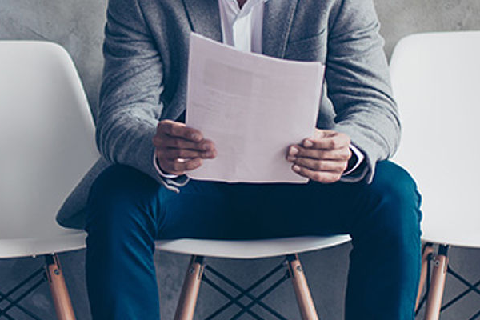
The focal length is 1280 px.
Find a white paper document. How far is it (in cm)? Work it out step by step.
Location: (250, 111)
Edges: (196, 34), (286, 182)
Size in the image = √((286 - 196)² + (182 - 34)²) = 173 px
Real size ≈ 28.2 cm
Depth = focal length × real size / size in the image = 1280 × 28.2 / 173 = 208.6 cm
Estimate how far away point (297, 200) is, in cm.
238.3
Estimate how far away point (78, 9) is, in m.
3.182
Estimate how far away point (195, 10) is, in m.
2.504
